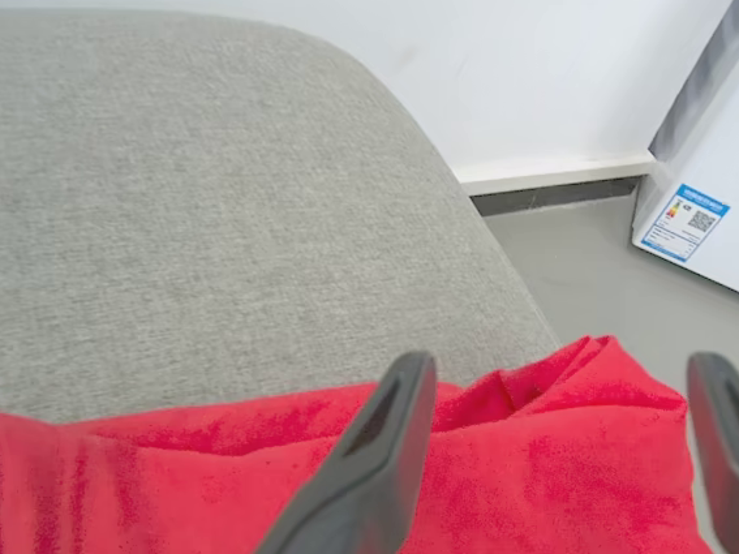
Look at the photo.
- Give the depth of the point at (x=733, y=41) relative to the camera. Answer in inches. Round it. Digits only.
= 25
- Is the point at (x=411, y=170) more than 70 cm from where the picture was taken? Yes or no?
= no
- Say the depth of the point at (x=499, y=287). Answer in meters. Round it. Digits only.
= 0.28
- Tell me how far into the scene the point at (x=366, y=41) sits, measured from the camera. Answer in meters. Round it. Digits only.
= 0.57
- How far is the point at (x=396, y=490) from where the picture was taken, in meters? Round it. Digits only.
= 0.09
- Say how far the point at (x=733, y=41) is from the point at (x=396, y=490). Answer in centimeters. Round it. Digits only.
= 74
